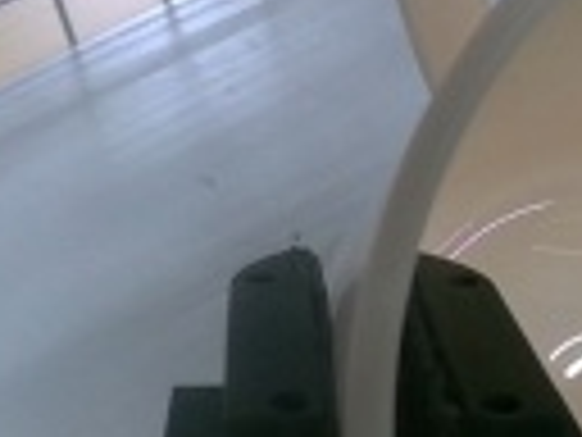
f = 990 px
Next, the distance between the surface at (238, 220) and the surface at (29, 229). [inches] 1.7 inches
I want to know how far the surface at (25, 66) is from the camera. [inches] 9.5 inches
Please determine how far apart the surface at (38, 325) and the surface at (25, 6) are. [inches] 4.1 inches
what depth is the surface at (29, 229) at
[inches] 8.0 inches
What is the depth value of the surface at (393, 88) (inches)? 8.6 inches
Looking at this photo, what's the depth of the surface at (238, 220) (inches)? 7.8 inches
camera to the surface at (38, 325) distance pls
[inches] 7.4 inches
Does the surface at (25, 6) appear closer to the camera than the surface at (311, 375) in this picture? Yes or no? no
